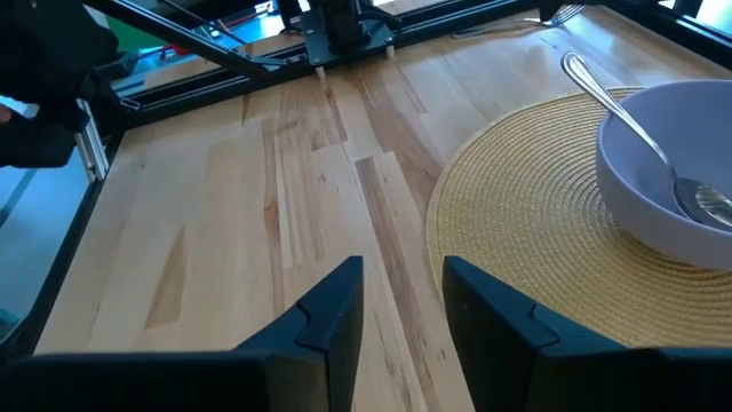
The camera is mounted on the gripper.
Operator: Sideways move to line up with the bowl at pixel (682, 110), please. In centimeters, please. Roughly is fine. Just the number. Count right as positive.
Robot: 22
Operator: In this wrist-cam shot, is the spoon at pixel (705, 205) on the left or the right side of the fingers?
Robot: right
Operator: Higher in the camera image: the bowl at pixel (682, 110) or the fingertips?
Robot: the bowl at pixel (682, 110)
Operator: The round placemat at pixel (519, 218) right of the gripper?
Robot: yes
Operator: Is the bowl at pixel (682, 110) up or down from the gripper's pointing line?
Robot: up
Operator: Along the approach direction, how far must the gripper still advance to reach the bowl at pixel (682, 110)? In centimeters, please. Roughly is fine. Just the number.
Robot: 19
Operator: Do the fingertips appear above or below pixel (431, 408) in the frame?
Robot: above
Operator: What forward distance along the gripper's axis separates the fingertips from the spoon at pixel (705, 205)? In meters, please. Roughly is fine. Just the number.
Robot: 0.15
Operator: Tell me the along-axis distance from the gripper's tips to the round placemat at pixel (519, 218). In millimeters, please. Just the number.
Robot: 189
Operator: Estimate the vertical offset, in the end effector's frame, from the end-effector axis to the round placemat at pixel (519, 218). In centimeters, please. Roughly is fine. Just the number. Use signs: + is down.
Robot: 6
